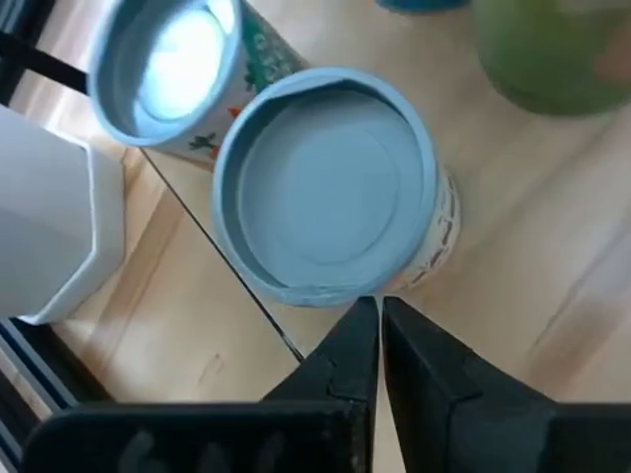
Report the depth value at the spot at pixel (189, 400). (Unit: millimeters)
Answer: about 263 millimeters
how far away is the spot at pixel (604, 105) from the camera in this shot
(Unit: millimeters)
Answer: about 177 millimeters
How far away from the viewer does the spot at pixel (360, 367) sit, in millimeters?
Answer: about 68 millimeters
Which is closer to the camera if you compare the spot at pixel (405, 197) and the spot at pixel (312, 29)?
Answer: the spot at pixel (405, 197)
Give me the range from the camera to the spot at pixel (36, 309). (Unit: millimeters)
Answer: about 265 millimeters
